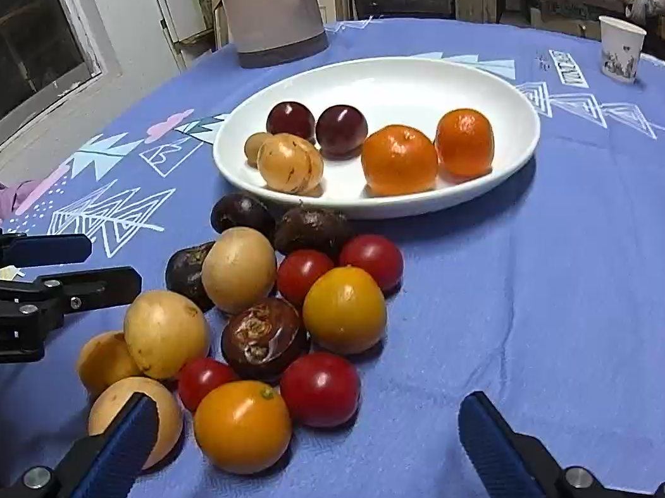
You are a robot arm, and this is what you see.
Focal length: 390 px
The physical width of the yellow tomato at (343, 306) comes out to four centimetres.
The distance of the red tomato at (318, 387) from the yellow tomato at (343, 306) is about four centimetres.
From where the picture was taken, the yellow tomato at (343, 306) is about sixteen centimetres away.
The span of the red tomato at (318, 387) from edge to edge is three centimetres.
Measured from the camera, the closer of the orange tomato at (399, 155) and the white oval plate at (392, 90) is the orange tomato.
